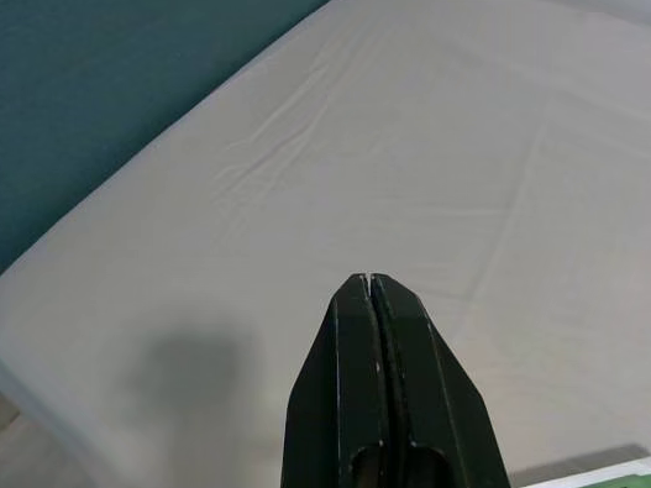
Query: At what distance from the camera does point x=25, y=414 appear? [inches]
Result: 17 in
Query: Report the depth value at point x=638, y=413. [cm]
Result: 36 cm
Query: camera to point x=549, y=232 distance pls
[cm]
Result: 47 cm
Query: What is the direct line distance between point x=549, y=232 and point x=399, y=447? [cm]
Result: 45 cm
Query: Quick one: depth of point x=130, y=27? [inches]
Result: 21 in
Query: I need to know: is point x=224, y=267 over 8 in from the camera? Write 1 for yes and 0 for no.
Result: 1
